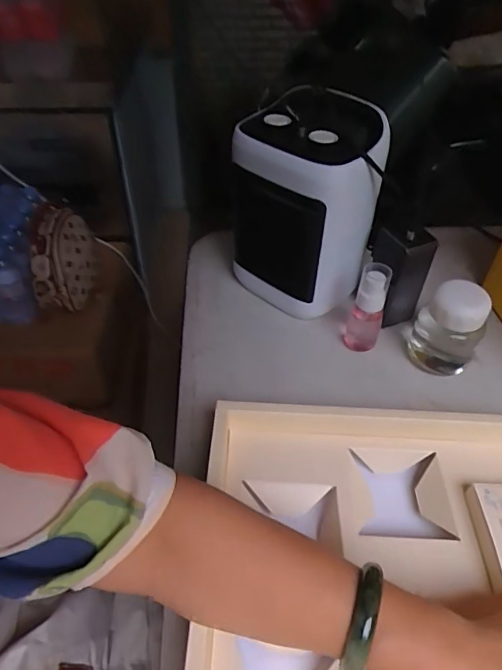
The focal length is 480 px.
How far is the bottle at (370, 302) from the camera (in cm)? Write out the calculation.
Edge pixels: (383, 264), (355, 351)
True size ≈ 11.2 cm
Apparent size = √((383 − 355)² + (351 − 264)²) = 91 px
Depth = focal length × true size ÷ apparent size = 480 × 11.2 ÷ 91 = 59.1 cm
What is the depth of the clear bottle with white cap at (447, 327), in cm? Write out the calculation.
Edge pixels: (480, 286), (420, 368)
True size ≈ 12.2 cm
Apparent size = √((480 − 420)² + (368 − 286)²) = 102 px
Depth = focal length × true size ÷ apparent size = 480 × 12.2 ÷ 102 = 57.4 cm
